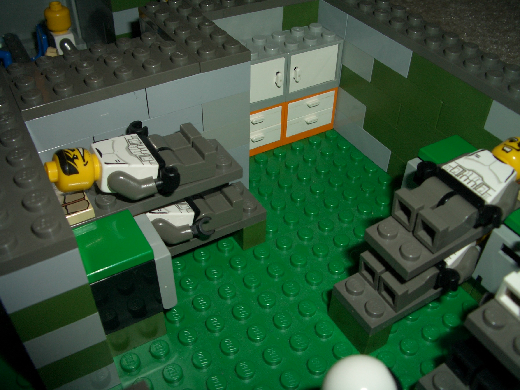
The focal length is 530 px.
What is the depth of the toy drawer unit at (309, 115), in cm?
20.7
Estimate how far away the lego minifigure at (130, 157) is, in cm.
13.0
